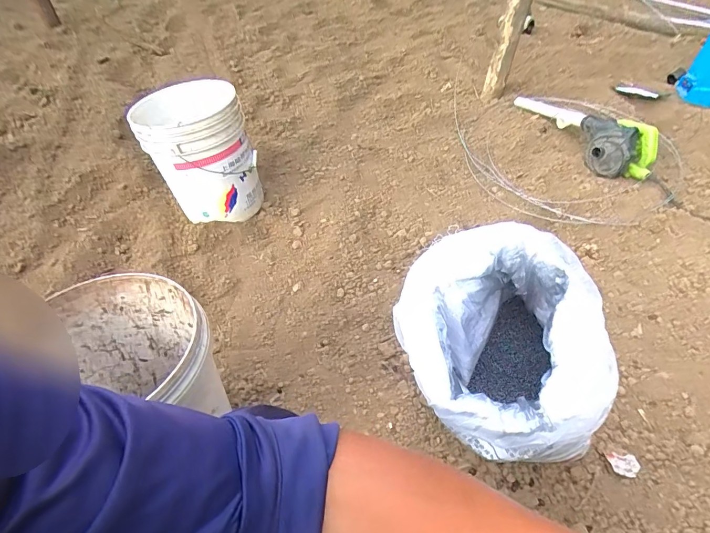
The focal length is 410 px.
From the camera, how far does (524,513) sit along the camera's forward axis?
0.29m

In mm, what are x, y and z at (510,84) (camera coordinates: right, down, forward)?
(785, -921, 2085)

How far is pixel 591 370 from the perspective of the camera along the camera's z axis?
509mm

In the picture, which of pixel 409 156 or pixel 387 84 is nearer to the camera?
pixel 409 156

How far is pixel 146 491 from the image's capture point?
0.20 m

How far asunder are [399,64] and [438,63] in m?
0.24

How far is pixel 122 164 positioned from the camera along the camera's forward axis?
173.5cm

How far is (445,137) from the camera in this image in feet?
5.90

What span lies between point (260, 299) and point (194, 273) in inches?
10.03

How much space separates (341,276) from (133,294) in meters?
0.58

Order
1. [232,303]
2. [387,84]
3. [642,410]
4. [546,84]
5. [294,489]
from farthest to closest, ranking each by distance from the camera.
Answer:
[387,84]
[546,84]
[232,303]
[642,410]
[294,489]

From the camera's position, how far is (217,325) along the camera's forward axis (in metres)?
1.13

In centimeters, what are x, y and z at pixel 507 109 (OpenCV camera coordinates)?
(68.9, -70.8, 186.1)

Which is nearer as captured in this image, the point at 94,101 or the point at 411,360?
the point at 411,360

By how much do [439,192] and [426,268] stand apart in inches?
39.88

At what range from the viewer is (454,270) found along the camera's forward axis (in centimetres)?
57.6

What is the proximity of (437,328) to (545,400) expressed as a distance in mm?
154

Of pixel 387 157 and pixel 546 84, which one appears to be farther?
pixel 546 84

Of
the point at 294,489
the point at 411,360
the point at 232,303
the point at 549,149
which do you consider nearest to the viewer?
the point at 294,489

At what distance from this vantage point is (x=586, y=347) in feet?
1.69

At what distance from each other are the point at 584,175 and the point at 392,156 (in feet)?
2.40

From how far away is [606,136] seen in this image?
145.7 centimetres

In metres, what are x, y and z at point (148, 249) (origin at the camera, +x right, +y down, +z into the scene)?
(-0.680, -0.055, 1.358)
